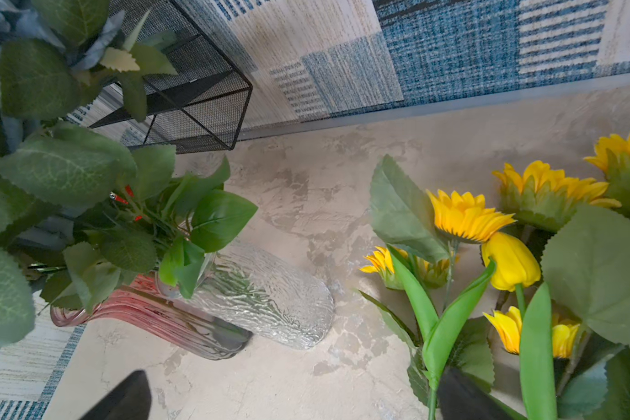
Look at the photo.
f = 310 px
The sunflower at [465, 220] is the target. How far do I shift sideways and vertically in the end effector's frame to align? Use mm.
right 143 mm, down 32 mm

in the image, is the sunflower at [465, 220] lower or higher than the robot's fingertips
higher

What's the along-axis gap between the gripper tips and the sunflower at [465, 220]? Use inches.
roughly 6.7 in

